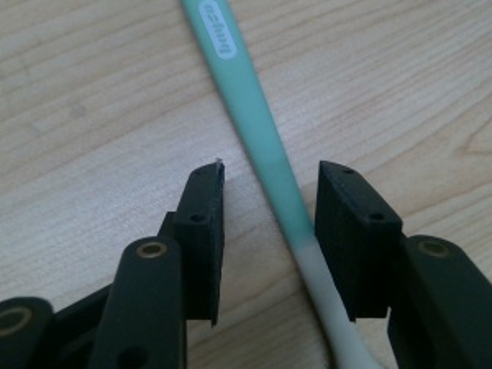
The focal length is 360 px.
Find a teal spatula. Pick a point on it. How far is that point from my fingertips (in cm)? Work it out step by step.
Where the fingertips would meet: pixel (267, 192), depth ≈ 11.2 cm
Teal spatula: pixel (256, 123), depth ≈ 11.5 cm
Forward = object depth - fingertip depth = 11.5 - 11.2 = 0.3 cm
Right of the fingertips ≈ -0.3 cm
Down from the fingertips ≈ -2.2 cm
Distance = √(forward² + right² + down²) = √(0.3² + (-0.3)² + (-2.2)²) = 2.2 cm
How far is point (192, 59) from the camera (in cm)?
12.6
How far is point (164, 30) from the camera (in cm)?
12.8
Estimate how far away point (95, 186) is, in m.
0.115
